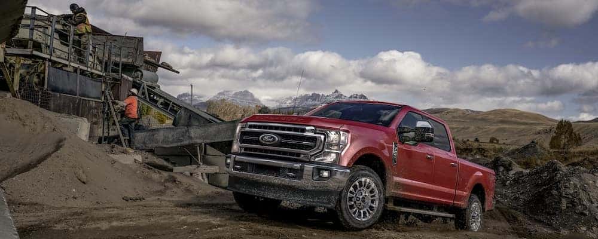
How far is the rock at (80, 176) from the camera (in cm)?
1010.9
